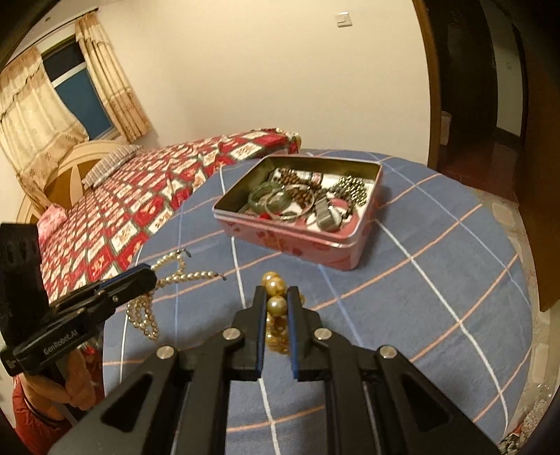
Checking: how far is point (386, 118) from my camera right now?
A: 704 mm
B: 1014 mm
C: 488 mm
B
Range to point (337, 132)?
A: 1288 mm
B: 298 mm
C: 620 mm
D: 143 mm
A
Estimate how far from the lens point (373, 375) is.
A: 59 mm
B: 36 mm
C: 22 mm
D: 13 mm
A
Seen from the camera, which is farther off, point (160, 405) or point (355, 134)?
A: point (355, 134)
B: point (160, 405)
A
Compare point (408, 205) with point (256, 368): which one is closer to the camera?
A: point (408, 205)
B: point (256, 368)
B
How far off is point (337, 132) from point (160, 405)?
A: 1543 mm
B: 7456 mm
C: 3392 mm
A
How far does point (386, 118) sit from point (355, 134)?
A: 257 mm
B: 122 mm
A
